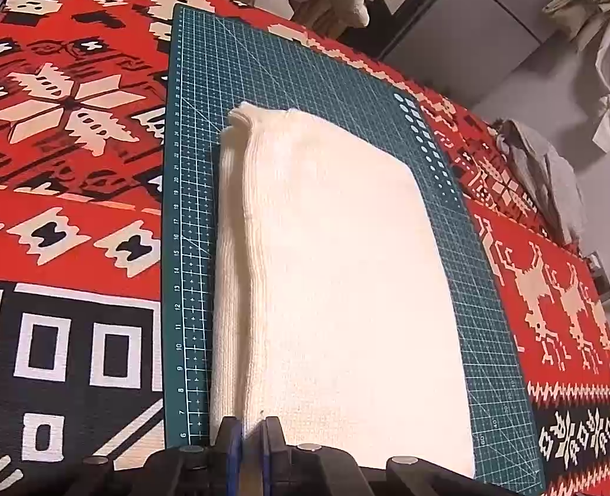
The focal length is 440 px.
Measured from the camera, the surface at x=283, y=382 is 17 cm away.
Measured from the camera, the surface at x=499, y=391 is 31 cm away.
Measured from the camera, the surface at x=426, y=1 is 140 cm away.
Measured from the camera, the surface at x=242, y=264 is 19 cm away.
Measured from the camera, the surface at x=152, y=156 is 25 cm away.
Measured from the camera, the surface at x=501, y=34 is 149 cm away.
